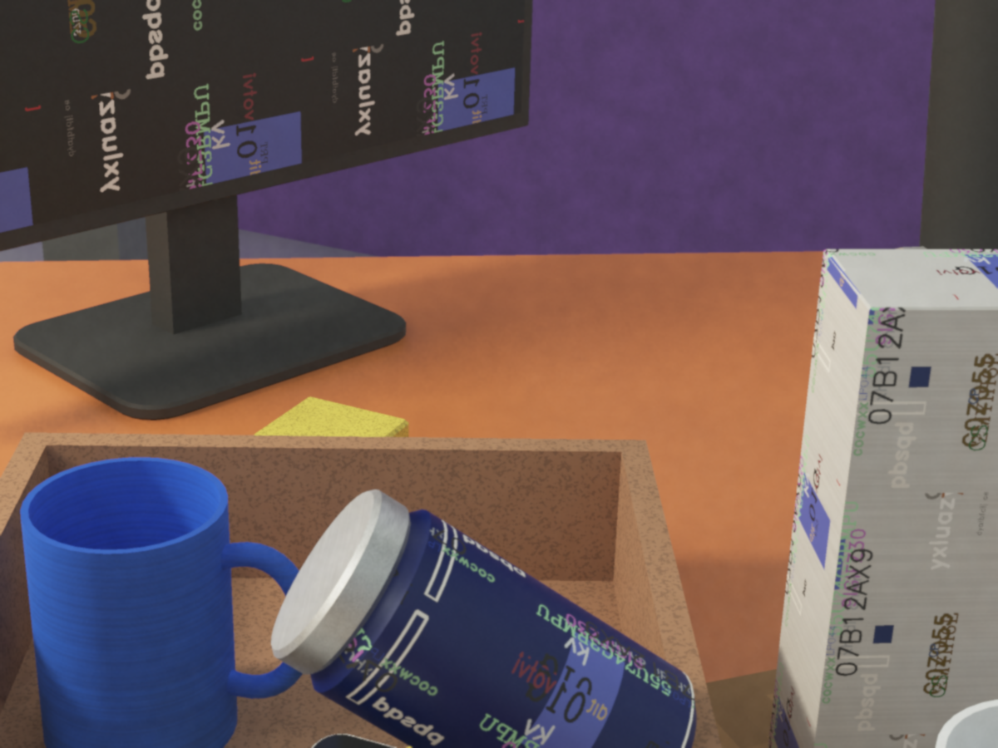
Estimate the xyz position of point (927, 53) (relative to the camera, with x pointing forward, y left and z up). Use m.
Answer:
(2.937, -0.766, 0.573)

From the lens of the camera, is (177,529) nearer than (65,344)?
Yes

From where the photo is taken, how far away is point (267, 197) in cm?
369.6

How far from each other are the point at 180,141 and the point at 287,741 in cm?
45.9

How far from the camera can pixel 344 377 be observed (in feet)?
3.43

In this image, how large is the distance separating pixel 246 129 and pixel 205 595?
476 millimetres

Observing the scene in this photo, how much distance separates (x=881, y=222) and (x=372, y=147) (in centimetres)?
211.1

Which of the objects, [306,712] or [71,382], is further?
[71,382]

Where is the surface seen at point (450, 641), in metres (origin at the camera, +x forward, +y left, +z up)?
(0.534, 0.016, -0.087)

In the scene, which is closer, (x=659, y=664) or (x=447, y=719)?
(x=447, y=719)

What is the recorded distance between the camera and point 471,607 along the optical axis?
1.769 ft

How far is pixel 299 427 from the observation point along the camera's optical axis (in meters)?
0.90

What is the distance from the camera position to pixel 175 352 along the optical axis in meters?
1.05

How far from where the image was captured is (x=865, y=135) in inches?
119.68

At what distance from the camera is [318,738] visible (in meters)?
0.69

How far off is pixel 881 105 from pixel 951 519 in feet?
8.31

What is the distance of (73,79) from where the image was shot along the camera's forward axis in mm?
956
